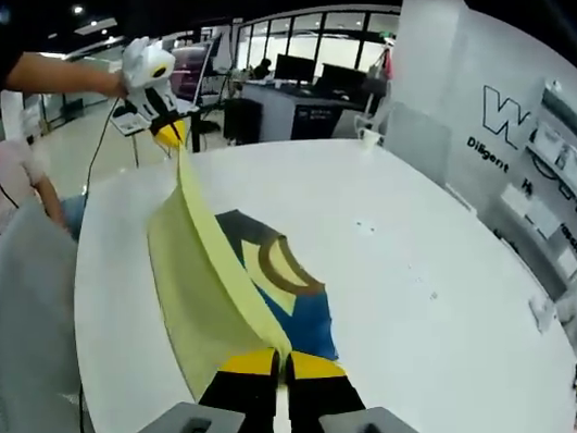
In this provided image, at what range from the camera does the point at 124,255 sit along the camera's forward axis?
33.4cm

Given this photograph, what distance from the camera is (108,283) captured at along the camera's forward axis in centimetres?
28.2

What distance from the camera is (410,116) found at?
1.021 m

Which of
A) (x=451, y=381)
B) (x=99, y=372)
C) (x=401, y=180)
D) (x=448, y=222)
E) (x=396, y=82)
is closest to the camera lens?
(x=99, y=372)

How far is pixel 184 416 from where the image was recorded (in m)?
0.043

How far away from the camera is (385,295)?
1.170 ft

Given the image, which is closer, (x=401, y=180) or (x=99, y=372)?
(x=99, y=372)

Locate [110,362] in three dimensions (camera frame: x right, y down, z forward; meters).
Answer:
(-0.238, 0.186, 0.189)

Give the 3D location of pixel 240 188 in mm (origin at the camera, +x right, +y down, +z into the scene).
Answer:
(-113, -67, 539)

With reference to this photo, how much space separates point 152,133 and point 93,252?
0.254m

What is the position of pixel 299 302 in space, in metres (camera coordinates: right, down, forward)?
(0.017, 0.126, 0.320)

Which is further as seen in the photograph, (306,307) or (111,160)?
(111,160)

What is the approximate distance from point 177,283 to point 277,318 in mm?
149

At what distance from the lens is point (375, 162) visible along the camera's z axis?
0.837 meters

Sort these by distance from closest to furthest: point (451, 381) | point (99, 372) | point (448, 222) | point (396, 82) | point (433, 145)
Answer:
1. point (99, 372)
2. point (451, 381)
3. point (448, 222)
4. point (433, 145)
5. point (396, 82)

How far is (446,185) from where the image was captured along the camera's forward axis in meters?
1.087

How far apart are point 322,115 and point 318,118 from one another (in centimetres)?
4.3

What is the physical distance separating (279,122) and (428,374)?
2.407m

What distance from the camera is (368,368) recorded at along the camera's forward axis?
0.825 ft

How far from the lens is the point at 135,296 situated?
278mm

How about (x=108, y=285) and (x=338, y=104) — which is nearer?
(x=108, y=285)

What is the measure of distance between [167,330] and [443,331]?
453 mm

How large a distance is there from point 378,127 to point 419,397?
251.2 centimetres
